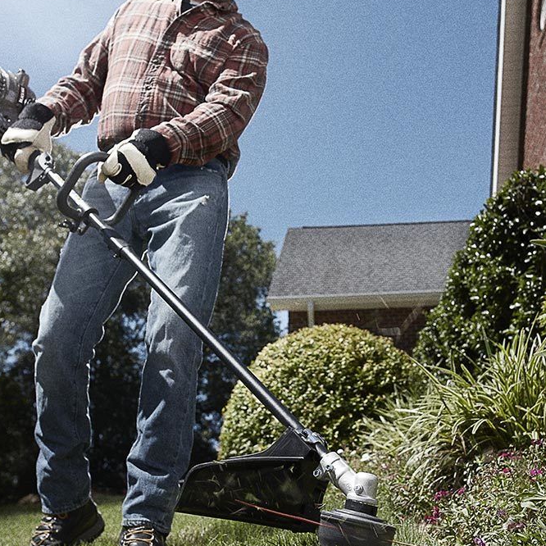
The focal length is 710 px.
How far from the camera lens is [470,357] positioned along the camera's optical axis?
5.54 metres

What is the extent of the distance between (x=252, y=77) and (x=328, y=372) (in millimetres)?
3833

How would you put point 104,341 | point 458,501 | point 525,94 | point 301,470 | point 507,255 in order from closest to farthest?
point 301,470
point 458,501
point 507,255
point 525,94
point 104,341

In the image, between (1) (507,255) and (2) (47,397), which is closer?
(2) (47,397)

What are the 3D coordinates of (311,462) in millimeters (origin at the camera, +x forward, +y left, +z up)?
(2010, -109, -536)

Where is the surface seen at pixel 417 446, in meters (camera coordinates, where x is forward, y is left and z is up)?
(3.41, -0.70, -0.84)

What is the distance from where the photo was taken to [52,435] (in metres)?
2.91

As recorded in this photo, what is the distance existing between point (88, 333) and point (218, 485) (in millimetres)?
1173

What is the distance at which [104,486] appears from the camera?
1631cm

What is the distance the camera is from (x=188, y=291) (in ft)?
9.03

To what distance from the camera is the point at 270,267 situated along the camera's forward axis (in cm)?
2305

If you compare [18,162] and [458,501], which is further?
[18,162]

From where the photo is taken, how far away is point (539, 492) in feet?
6.91

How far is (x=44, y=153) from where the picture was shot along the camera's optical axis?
126 inches

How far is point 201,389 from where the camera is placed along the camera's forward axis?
19.6 m

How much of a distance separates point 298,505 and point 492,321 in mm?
3664

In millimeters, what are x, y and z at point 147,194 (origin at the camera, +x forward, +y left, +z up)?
(3044, 526, 331)

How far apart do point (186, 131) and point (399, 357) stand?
421 cm

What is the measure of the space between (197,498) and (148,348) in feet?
2.72

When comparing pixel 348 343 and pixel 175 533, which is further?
pixel 348 343

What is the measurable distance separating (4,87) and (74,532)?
2014 mm

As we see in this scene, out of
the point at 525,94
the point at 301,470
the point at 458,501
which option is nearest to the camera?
the point at 301,470

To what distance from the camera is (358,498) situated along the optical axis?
1774 mm
